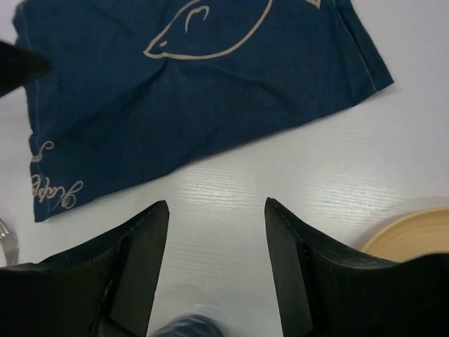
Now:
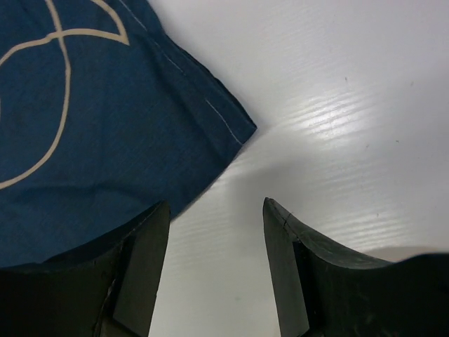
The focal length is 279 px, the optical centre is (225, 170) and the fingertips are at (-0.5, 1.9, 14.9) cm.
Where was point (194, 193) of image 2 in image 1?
[327, 112]
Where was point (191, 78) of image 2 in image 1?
[355, 38]
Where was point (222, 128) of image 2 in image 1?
[363, 79]
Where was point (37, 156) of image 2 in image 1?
[220, 48]
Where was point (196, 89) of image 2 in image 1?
[356, 47]
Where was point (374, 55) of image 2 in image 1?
out of view
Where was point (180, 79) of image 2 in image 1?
[348, 38]
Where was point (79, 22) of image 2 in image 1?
out of view
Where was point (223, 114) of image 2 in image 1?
[370, 68]
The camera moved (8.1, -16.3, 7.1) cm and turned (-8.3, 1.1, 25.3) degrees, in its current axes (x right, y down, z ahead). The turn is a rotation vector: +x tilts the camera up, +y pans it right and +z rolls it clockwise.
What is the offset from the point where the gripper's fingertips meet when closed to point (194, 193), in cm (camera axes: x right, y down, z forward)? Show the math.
Match in image 1: (327, 112)
Lens distortion: small
Corrected for the turn = (327, 112) rotated by (8.3, -1.1, -25.3) degrees = (281, 30)
Disparity in y = 30 − 193 = -163 px
Pixels from centre = 30 − 170 = -140 px
Depth = (focal length × move down − pixels from centre × move ahead) ÷ disparity = (279 × (-16.3) − (-140) × 7.1) ÷ (-163) = (-4547.7 − (-994)) ÷ (-163) = -3553.7 ÷ (-163) = 21.8 cm
Right of the camera = (x − centre x) × depth ÷ focal length = (194 − 225) × 21.8 ÷ 279 = -2.4 cm
Down from the camera = (y − centre y) × depth ÷ focal length = (193 − 170) × 21.8 ÷ 279 = 1.8 cm
From the fingertips = (right, down, depth) − fingertips = (-2.4, 1.8, 21.8) − (-0.5, 1.9, 14.9) = (-1.9, -0.1, 6.9) cm
If I closed now, would that point be between the fingertips? no
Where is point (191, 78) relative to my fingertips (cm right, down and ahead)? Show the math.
Match in image 1: (355, 38)
Lens distortion: small
Corrected for the turn = (355, 38) rotated by (8.3, -1.1, -25.3) degrees = (277, -61)
Disparity in y = -61 − 78 = -139 px
Pixels from centre = -61 − 170 = -231 px
Depth = (focal length × move down − pixels from centre × move ahead) ÷ disparity = (279 × (-16.3) − (-231) × 7.1) ÷ (-139) = (-4547.7 − (-1640.1)) ÷ (-139) = -2907.6 ÷ (-139) = 20.9 cm
Right of the camera = (x − centre x) × depth ÷ focal length = (191 − 225) × 20.9 ÷ 279 = -2.5 cm
Down from the camera = (y − centre y) × depth ÷ focal length = (78 − 170) × 20.9 ÷ 279 = -6.9 cm
From the fingertips = (right, down, depth) − fingertips = (-2.5, -6.9, 20.9) − (-0.5, 1.9, 14.9) = (-2.0, -8.8, 6.0) cm
If I closed now, would that point be between the fingertips? no
